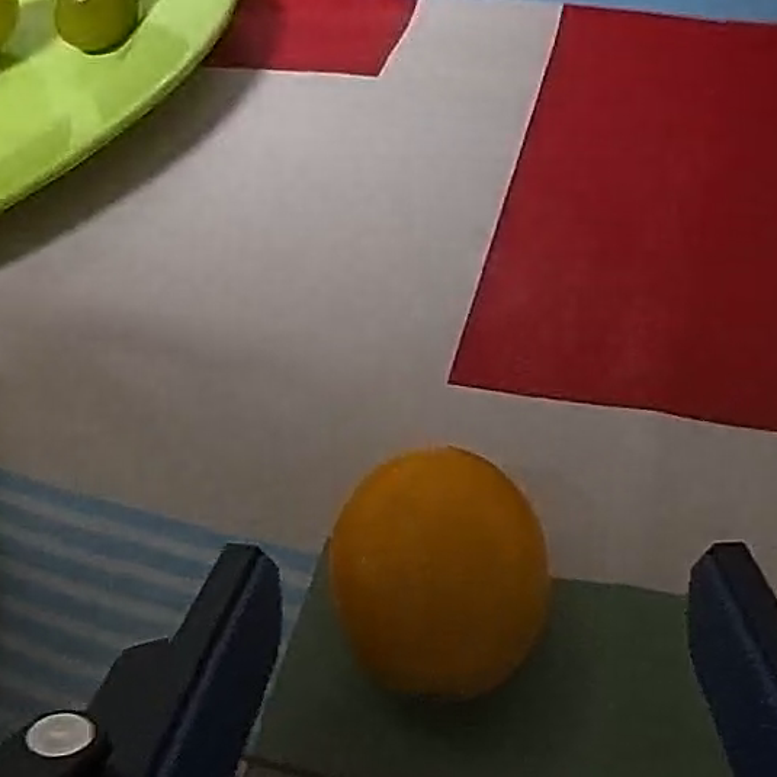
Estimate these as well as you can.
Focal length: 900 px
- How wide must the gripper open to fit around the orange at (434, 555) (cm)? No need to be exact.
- roughly 3 centimeters
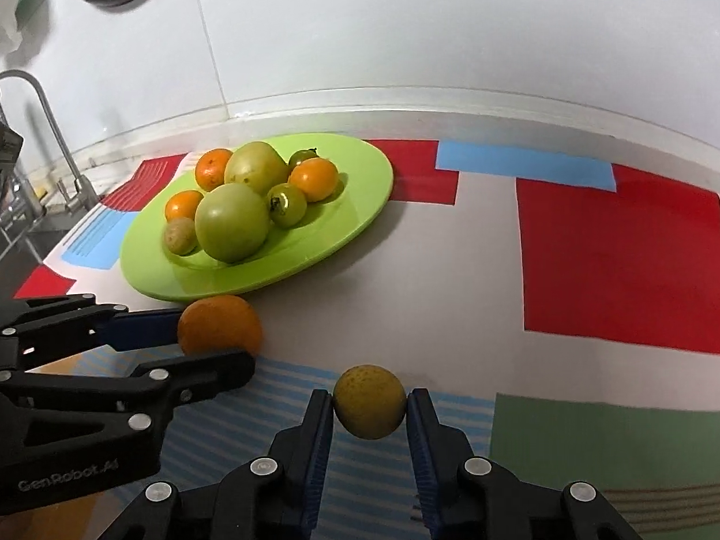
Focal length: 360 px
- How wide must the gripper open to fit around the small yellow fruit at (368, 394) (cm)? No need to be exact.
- roughly 2 centimeters
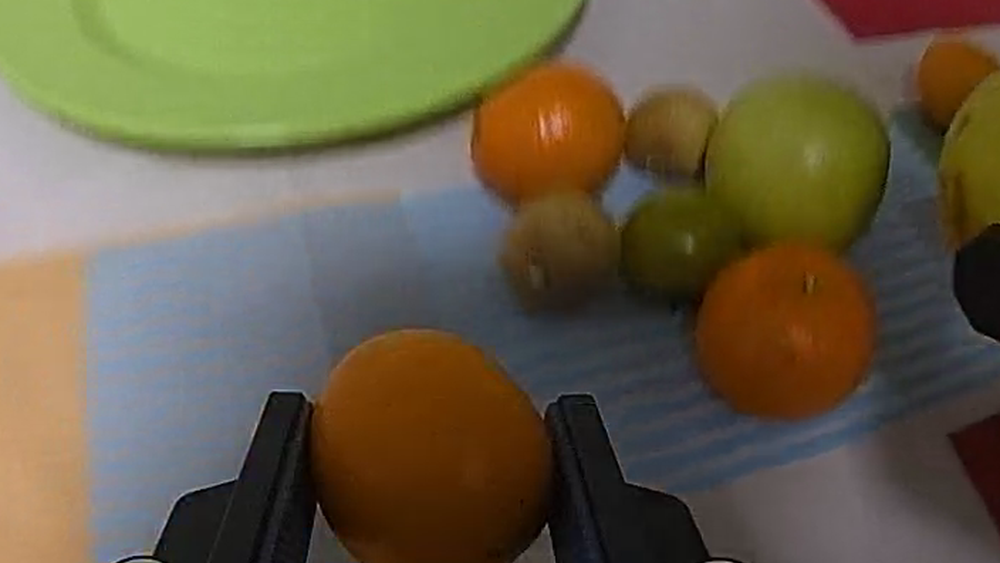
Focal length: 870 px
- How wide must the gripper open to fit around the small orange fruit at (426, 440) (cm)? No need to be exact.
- roughly 3 centimeters
